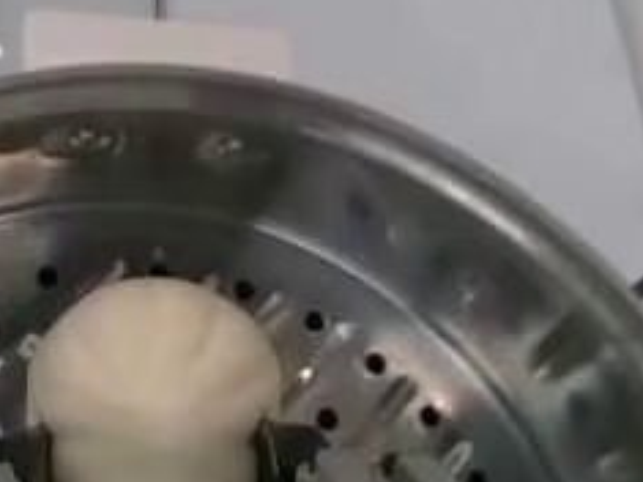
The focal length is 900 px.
Measured from the camera, point [91, 327] is 9.1 in away.
The distance from the camera to the bun at [157, 379] is 9.0 in.
Point [551, 286] lies at roughly 9.4 in from the camera.
